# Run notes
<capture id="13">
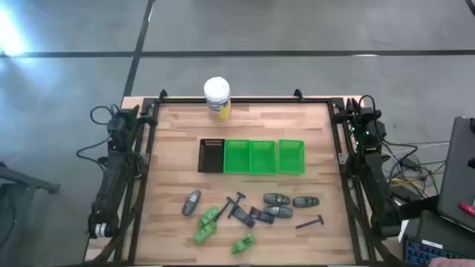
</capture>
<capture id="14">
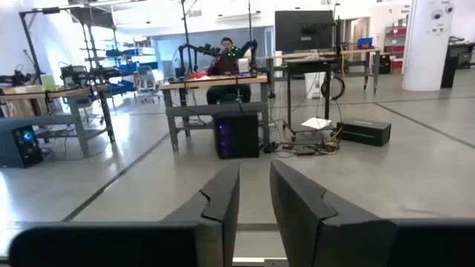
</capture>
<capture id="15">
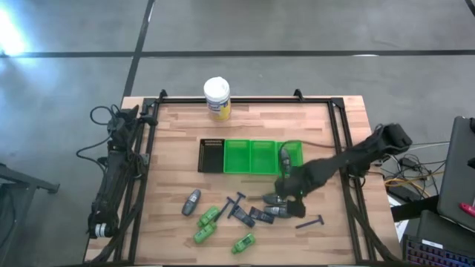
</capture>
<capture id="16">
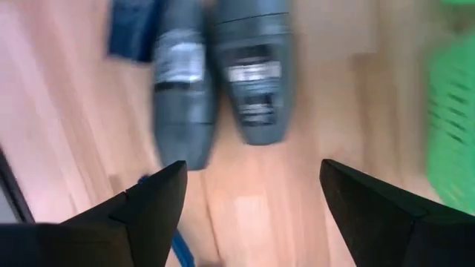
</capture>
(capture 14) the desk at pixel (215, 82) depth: 1.77 m
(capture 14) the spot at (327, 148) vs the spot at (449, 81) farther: The spot at (449, 81)
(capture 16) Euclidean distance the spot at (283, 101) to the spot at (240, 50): 0.04 m
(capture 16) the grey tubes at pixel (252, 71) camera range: 0.13 m
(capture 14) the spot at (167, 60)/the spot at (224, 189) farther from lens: The spot at (167, 60)
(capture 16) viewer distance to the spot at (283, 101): 0.14 m
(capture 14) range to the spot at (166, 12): 4.07 m
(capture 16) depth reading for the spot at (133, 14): 0.14 m
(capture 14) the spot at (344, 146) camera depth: 2.03 m
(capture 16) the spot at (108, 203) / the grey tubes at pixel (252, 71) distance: 0.09 m
